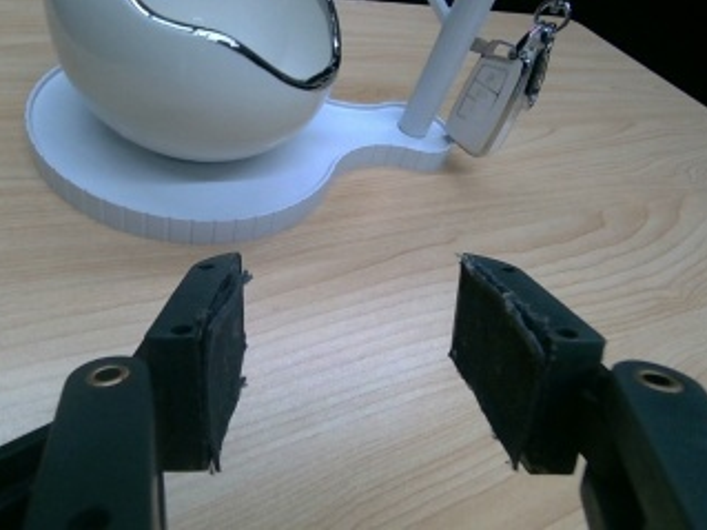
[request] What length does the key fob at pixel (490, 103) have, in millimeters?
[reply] 59
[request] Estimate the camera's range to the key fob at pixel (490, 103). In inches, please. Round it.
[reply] 11
